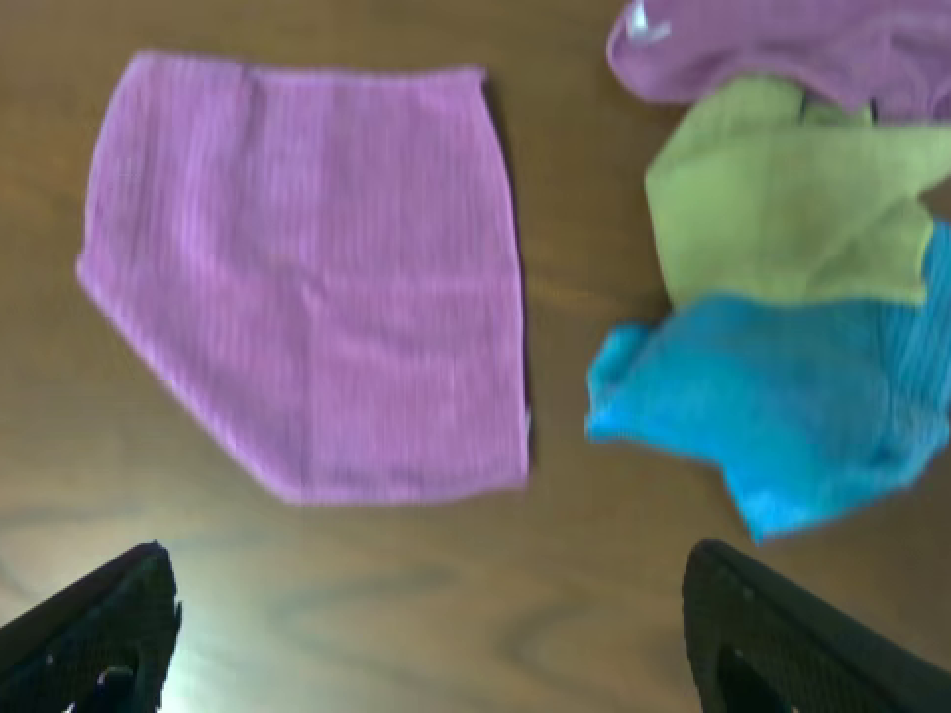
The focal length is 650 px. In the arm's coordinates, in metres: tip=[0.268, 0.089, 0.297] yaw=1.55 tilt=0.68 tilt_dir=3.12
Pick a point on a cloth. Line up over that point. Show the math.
Cloth: pixel (300, 258)
Spot straight below the gripper: (419, 534)
Gap right in the image: about -0.083 m
Gap up in the image: about 0.177 m
Image right, in the arm's axes = (cos(yaw), sin(yaw)) = (cos(1.55), sin(1.55)) = (0.021, 1.000)
Image up, in the arm's axes = (-sin(yaw), cos(yaw)) = (-1.000, 0.021)
Move = gap right * image right + gap up * image up = -0.083 * (0.021, 1.000) + 0.177 * (-1.000, 0.021) = (-0.179, -0.079) m
Goal = tip + move = (0.268, 0.089) + (-0.179, -0.079) = (0.089, 0.010) m
Length of the move = sqrt((-0.179)^2 + (-0.079)^2) = 0.196 m
Already lined up (within 0.02 m)? 0.196 >= 0.02, so no
